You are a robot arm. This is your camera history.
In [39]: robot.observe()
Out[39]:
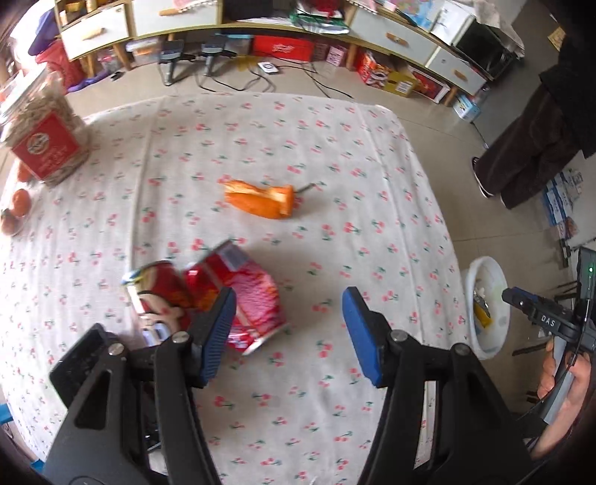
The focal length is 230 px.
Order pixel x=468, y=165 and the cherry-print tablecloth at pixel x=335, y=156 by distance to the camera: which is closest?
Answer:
The cherry-print tablecloth at pixel x=335, y=156
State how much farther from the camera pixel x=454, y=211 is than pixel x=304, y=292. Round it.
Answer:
52 cm
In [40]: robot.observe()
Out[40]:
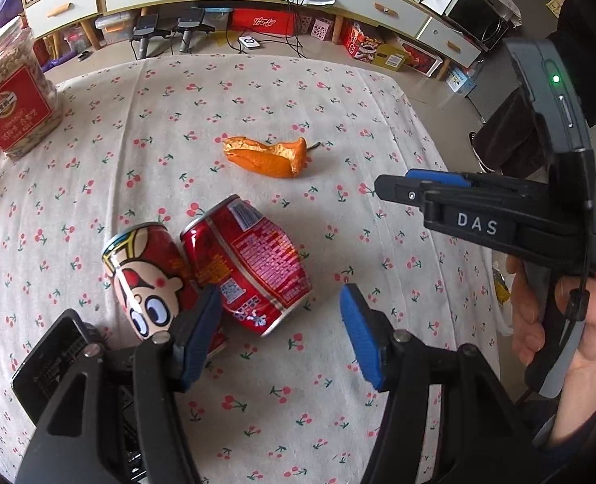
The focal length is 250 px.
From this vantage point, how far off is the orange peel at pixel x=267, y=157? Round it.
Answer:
19 cm
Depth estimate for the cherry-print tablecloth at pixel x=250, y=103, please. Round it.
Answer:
22 cm
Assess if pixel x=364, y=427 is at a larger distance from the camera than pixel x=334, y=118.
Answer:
No
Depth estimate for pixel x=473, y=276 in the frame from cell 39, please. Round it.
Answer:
27 cm
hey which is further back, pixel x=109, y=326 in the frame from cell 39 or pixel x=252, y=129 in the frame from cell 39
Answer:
Pixel x=252, y=129 in the frame from cell 39
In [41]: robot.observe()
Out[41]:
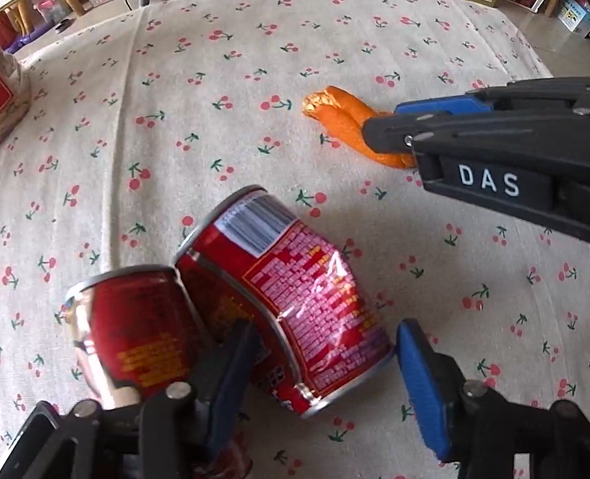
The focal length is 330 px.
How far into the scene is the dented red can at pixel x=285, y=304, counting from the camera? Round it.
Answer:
11 cm
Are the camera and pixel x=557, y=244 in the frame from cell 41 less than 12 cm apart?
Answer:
No
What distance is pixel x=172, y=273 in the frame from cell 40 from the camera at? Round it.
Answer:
12 cm
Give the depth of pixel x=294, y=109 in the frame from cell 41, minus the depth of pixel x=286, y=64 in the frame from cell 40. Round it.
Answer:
-7 cm
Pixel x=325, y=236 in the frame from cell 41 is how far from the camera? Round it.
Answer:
16 cm
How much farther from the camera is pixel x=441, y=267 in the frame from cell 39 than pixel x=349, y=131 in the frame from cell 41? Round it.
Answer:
9 cm
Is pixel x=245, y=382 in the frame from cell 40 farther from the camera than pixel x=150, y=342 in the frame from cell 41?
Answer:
Yes
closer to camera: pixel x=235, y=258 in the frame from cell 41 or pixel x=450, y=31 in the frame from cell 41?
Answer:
Pixel x=235, y=258 in the frame from cell 41
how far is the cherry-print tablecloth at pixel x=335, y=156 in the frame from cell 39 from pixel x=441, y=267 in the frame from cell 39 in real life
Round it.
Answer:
20 cm
